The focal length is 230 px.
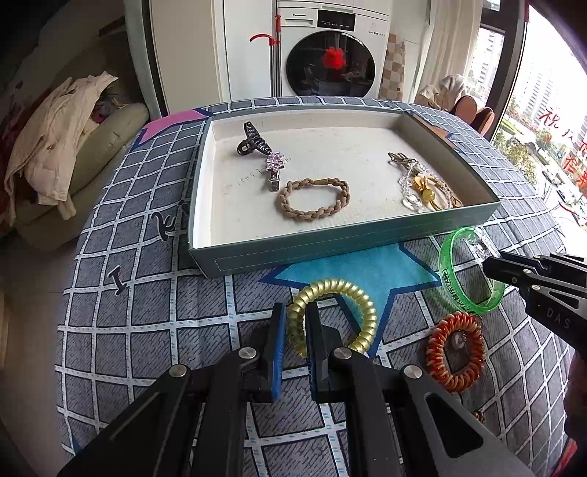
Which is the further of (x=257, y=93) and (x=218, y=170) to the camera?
(x=257, y=93)

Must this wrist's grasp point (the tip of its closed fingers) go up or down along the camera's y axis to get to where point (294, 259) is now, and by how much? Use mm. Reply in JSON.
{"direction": "up", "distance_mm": 29}

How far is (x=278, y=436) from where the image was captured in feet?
0.31

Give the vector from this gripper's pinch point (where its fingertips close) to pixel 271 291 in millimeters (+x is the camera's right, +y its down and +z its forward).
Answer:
(-16, -8, 18)

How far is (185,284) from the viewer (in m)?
0.15

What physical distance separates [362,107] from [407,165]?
0.407ft

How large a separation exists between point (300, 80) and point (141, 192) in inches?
45.53

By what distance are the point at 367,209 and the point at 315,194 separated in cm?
4.8

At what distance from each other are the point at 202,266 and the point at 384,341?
0.13m

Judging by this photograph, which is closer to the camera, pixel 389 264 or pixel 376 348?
pixel 376 348

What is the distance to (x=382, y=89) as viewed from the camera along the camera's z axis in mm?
1064

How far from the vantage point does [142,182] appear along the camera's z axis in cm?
22.6

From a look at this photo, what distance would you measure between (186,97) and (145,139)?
685 millimetres

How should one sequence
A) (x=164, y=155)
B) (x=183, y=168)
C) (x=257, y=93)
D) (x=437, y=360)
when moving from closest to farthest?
(x=437, y=360) < (x=183, y=168) < (x=164, y=155) < (x=257, y=93)

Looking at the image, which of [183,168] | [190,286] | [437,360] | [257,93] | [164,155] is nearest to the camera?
[437,360]

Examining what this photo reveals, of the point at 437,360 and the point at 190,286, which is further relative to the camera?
the point at 190,286

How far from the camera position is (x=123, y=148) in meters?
0.60

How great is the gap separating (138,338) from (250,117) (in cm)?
27.2

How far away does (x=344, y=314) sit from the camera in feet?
0.46

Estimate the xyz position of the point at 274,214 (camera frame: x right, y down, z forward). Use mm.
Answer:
(-18, -30, 184)

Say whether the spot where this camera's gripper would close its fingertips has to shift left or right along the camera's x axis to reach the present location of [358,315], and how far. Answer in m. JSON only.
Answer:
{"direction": "right", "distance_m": 0.041}

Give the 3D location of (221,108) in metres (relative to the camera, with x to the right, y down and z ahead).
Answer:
(-0.137, -0.261, 0.337)

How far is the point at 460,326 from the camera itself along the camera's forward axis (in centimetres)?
12.1

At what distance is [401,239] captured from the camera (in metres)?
0.17

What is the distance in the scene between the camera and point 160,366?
4.52 inches

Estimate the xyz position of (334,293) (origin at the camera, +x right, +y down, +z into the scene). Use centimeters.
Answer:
(2.6, 2.8, 14.9)

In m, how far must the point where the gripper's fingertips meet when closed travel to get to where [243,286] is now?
0.04
